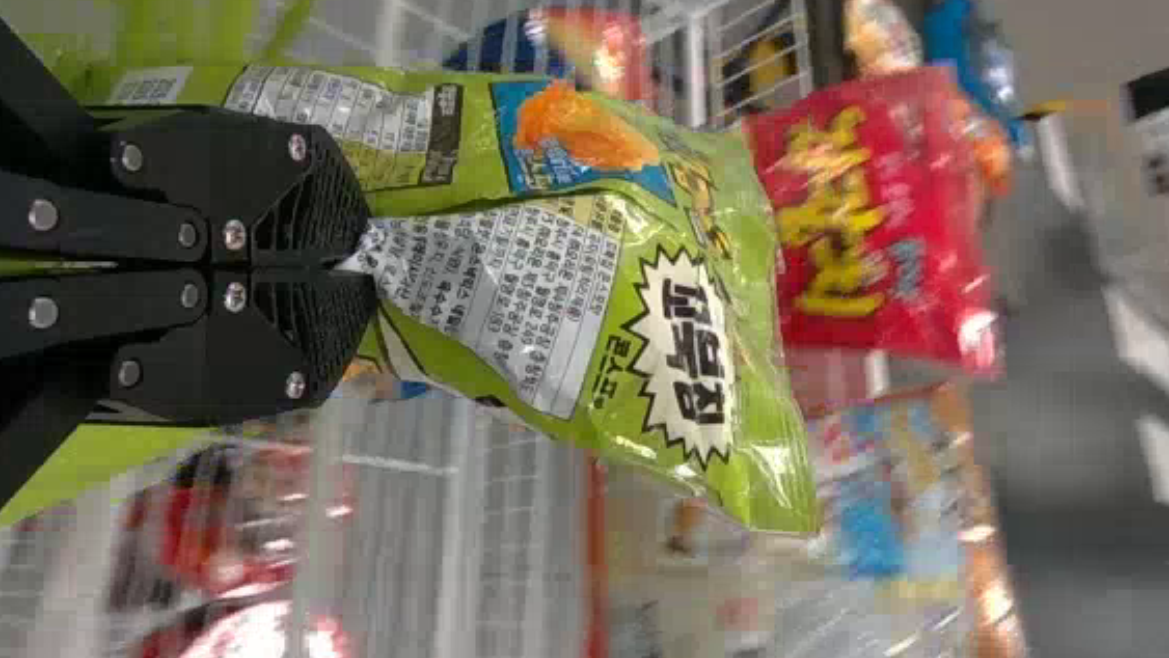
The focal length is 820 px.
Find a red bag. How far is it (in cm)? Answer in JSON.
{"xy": [864, 167], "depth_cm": 42.9}
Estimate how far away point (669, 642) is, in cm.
36.4
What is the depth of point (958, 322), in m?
0.412
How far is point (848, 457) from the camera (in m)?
0.384
